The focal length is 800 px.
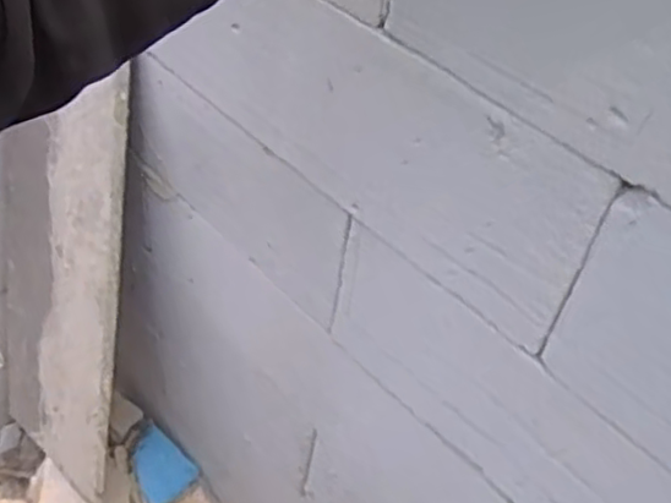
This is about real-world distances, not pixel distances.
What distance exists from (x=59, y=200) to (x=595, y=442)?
757 mm

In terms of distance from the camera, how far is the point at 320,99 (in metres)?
0.701

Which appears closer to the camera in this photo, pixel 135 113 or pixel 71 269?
pixel 135 113

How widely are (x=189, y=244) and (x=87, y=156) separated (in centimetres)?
18.0

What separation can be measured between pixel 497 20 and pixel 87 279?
0.788 metres

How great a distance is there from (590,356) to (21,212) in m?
0.941

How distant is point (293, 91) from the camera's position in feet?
2.378

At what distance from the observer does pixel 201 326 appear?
118.2 cm

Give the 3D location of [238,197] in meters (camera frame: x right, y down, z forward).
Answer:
(-0.115, -0.064, 0.923)

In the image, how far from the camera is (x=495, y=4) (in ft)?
1.659

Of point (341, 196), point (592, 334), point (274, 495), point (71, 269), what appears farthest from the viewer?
point (274, 495)

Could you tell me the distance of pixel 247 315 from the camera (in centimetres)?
104.7

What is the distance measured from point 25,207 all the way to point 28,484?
58.6 cm

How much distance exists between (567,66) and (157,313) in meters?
0.901

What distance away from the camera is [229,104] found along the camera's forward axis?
810 mm

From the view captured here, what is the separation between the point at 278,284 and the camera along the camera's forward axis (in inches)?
37.59

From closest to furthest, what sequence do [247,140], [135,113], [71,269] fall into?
[247,140], [135,113], [71,269]

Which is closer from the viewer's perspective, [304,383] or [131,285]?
[304,383]

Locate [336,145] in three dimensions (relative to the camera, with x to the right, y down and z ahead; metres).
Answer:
(-0.001, -0.097, 0.718)

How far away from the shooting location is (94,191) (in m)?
1.021

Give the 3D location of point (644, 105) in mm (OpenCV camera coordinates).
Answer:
(172, -84, 470)

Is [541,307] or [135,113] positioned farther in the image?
[135,113]

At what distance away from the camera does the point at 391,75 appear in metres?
0.614
